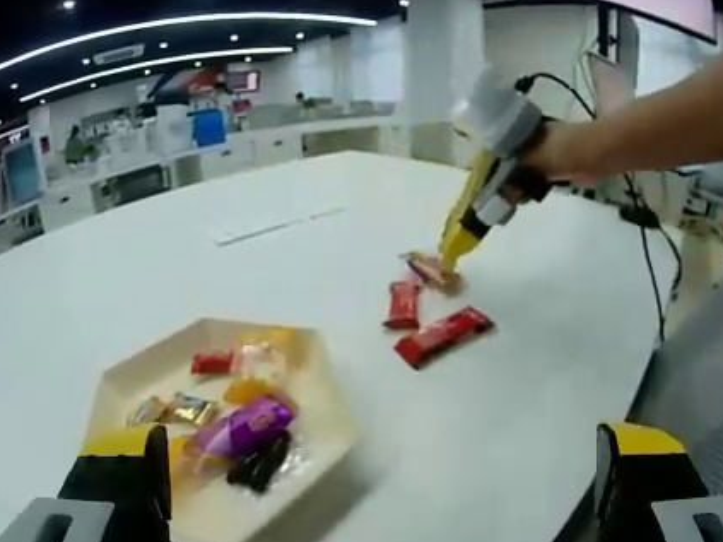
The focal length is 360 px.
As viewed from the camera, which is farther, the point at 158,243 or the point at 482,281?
the point at 158,243

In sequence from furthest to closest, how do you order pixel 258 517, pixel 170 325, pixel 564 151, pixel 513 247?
pixel 513 247 → pixel 170 325 → pixel 564 151 → pixel 258 517

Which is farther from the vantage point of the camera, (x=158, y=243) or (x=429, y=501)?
(x=158, y=243)

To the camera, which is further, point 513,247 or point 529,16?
point 529,16

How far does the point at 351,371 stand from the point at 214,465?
140 mm

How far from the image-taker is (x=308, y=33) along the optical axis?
5792mm

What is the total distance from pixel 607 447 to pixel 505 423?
0.553 ft

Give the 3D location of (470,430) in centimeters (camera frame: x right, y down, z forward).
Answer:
(7.8, 11.4, 23.3)

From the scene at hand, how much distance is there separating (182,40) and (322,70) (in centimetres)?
273.6

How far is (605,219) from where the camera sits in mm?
630

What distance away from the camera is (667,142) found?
0.201 meters

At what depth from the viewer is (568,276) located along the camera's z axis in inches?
16.72

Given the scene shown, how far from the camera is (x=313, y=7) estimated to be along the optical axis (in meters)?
4.563

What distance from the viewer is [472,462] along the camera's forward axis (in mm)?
208

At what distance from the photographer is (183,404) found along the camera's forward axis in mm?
243

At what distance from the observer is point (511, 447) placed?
0.214 m

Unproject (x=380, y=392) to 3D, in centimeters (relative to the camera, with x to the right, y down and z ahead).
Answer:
(1.5, 9.6, 27.4)

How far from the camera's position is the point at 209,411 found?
9.52 inches

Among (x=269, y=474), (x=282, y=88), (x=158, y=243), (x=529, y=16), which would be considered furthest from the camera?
(x=282, y=88)

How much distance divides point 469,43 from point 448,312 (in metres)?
4.696

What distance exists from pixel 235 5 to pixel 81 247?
5296 mm

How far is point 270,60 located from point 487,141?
7.395 m

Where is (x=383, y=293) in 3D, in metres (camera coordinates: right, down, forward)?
(0.025, 0.025, 0.412)
